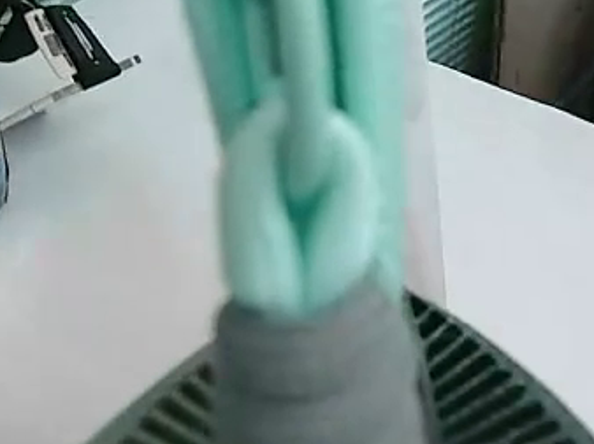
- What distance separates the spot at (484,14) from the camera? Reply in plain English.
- From the viewpoint of this photo, the spot at (484,14) is 1177mm away.
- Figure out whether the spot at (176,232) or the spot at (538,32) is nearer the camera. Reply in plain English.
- Comparing how far the spot at (538,32) and the spot at (176,232) are from the camera, the nearer is the spot at (176,232).
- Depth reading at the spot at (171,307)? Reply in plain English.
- Looking through the camera, the spot at (171,307) is about 360mm away.
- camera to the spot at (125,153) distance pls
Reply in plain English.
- The camera is separated from the spot at (125,153) by 450mm.
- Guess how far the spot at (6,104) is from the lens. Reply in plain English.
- From where the picture was taken, the spot at (6,104) is about 396mm away.
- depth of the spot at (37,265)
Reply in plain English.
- The spot at (37,265) sits 378mm from the camera.
